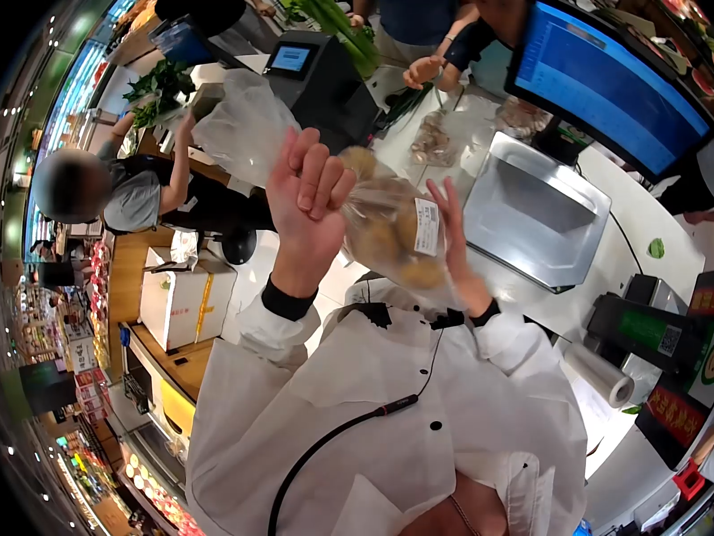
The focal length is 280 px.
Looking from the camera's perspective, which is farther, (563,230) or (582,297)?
(582,297)

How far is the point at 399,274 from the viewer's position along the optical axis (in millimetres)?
296

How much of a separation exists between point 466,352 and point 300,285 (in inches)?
12.58

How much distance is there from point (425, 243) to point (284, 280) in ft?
0.493

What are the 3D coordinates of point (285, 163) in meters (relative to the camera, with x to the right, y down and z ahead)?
(-0.066, -0.095, 0.233)

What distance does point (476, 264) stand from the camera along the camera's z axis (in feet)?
2.386

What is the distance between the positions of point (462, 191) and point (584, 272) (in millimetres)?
414

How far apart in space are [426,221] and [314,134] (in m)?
0.139

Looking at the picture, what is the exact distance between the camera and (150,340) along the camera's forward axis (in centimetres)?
150.4

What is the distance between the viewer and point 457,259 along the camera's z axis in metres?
0.336

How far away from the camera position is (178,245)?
1.453 meters

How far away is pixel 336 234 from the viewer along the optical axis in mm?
260

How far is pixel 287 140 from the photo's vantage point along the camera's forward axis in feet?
0.762

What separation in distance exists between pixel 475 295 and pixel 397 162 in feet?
1.805

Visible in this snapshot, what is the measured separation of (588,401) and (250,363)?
0.979m

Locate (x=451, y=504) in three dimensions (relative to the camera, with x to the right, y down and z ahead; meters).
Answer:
(0.070, 0.188, 0.147)

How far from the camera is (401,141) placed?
783 millimetres

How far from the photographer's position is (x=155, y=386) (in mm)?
1230

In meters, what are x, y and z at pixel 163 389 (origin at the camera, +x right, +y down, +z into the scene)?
(-1.142, 0.685, 1.185)
